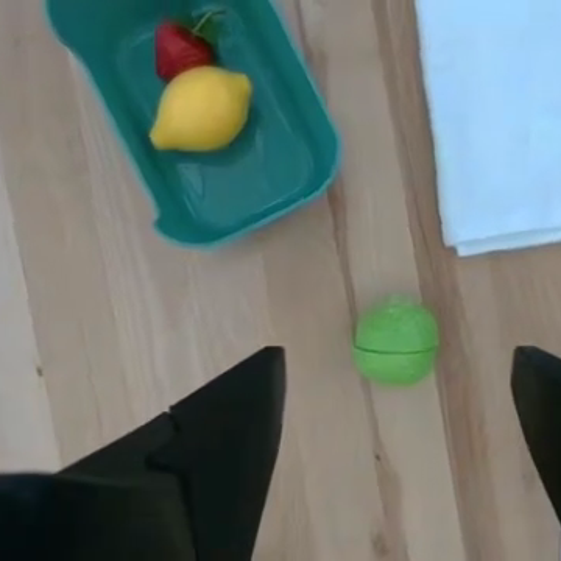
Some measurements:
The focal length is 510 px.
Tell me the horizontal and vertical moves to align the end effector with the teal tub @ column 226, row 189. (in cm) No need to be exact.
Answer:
9 cm to the left / 1 cm up.
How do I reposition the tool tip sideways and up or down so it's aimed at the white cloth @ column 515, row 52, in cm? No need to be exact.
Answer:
9 cm to the right / 9 cm up.
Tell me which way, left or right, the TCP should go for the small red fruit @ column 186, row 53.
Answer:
Left.
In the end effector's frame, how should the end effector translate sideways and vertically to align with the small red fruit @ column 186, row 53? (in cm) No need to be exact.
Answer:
10 cm to the left / 8 cm up.
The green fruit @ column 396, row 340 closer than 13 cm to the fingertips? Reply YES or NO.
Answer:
NO.
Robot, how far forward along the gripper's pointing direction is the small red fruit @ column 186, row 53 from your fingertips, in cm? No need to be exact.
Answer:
Approx. 20 cm.
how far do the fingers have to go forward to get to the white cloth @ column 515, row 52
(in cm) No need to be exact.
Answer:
Approx. 24 cm.
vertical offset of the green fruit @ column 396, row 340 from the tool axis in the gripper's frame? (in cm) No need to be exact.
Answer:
7 cm down.
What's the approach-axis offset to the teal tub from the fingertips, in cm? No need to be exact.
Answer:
Approx. 21 cm.
